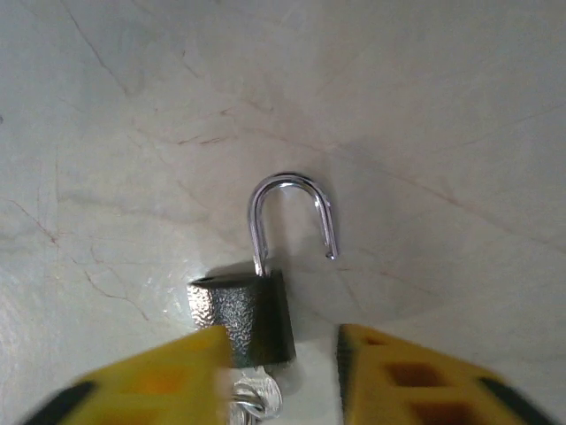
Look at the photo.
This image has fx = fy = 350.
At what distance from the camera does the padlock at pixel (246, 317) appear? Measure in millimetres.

107 millimetres

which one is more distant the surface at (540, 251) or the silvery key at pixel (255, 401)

the silvery key at pixel (255, 401)

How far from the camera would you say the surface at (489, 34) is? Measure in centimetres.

9.3 centimetres

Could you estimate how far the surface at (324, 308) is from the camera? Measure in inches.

4.5 inches

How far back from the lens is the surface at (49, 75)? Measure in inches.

5.2 inches

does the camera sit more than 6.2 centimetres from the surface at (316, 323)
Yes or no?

yes

